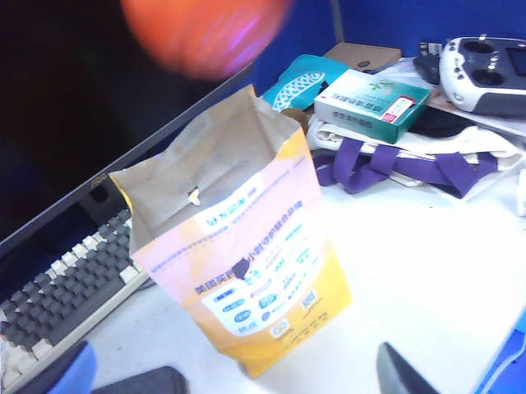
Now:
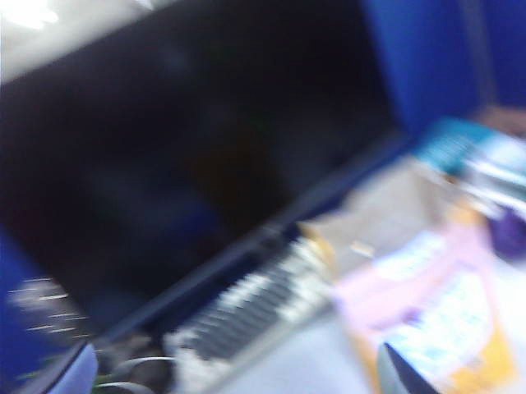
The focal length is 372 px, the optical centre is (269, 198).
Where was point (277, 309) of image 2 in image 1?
[109, 271]
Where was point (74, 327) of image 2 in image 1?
out of view
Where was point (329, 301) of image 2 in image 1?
hidden
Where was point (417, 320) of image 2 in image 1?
[246, 271]
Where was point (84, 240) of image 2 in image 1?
out of view
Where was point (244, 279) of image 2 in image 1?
[70, 241]
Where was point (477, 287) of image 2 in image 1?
[309, 225]
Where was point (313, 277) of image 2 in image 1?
hidden
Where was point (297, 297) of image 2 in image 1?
hidden
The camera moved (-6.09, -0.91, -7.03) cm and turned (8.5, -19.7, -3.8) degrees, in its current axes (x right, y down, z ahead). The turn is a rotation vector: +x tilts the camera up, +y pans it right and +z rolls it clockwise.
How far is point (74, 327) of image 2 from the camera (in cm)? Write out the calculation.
Match in image 1: out of view, so can't triangulate
Estimated depth ≈ 55.4 cm
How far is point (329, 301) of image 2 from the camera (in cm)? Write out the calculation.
Match in image 1: hidden, so can't triangulate
Estimated depth ≈ 65.2 cm
